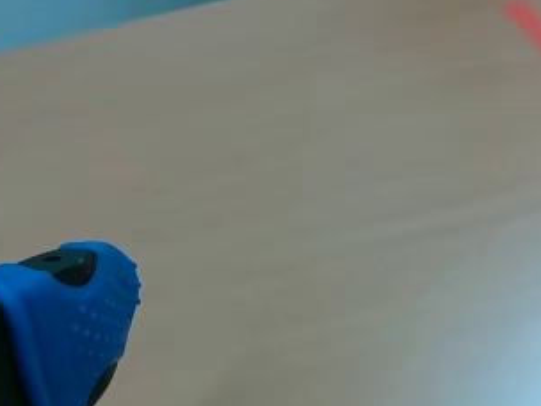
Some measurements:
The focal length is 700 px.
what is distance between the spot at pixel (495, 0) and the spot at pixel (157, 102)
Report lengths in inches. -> 9.1
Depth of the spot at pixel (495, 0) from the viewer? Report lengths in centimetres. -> 46.0
